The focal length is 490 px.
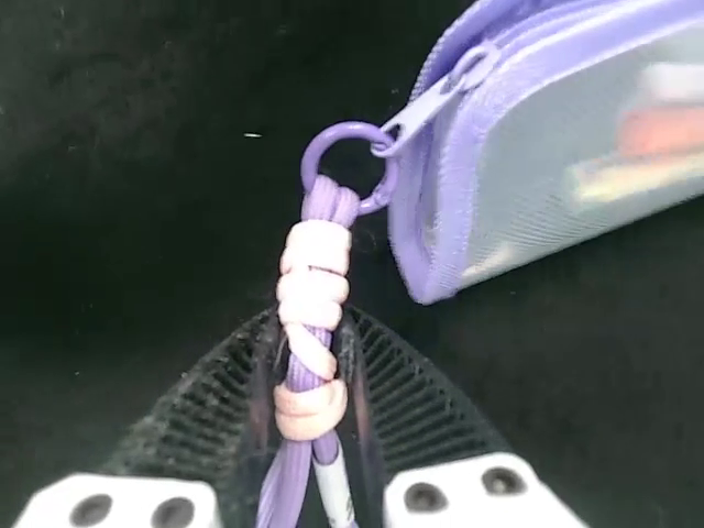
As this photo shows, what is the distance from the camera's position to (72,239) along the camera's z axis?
190 mm

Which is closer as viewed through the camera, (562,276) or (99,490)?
(99,490)

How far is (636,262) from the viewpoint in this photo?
0.219m

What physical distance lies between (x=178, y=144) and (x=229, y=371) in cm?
12.3

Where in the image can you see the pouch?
[572,143]

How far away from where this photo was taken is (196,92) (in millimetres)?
200

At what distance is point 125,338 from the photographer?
19.1 centimetres

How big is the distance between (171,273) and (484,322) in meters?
0.128

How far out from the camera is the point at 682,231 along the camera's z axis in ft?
0.724

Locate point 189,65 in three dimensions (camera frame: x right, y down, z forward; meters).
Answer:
(-0.069, -0.080, 0.201)

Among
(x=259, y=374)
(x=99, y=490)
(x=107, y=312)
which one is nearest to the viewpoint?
(x=99, y=490)

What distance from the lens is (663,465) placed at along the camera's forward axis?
21.7 centimetres

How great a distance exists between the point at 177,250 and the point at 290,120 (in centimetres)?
6.9

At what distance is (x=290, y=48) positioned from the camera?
0.678 ft

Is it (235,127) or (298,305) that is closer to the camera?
(298,305)

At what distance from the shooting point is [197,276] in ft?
0.636

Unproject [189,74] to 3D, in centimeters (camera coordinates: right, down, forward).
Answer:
(-6.9, -7.6, 20.0)

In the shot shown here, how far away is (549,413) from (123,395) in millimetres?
173
